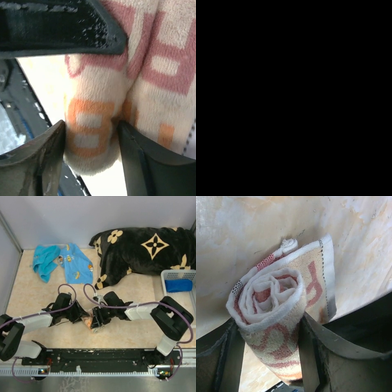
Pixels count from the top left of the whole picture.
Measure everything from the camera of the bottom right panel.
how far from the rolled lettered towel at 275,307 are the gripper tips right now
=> Right now, the rolled lettered towel at 275,307 is 34 millimeters from the gripper tips.
